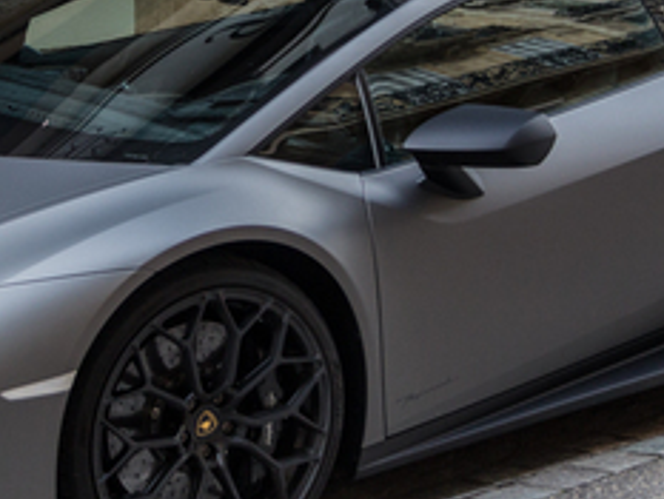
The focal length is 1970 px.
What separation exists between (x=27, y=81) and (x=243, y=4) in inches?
21.4

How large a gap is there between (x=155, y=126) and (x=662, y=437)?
1.69m

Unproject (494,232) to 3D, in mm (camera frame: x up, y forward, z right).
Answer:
(39, 4454, 366)

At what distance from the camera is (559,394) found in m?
4.71

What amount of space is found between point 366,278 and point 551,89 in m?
0.81

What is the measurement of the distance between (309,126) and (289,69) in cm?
17

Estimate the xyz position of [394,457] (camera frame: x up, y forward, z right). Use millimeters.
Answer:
(-464, 4394, 139)

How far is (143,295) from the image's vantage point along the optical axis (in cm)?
389

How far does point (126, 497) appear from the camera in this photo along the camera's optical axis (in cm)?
393

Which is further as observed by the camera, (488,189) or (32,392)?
(488,189)

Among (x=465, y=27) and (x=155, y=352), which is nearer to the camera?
(x=155, y=352)

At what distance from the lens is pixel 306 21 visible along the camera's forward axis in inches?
179

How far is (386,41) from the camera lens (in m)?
4.46

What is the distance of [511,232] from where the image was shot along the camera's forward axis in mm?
4490

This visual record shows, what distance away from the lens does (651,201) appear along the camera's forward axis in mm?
4786

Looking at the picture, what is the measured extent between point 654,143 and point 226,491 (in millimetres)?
1444

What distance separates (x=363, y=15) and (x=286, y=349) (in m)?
0.87

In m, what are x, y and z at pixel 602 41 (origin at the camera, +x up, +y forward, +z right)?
(0.52, 4.90, 0.67)

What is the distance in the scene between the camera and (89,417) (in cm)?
381

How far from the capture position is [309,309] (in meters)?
4.14
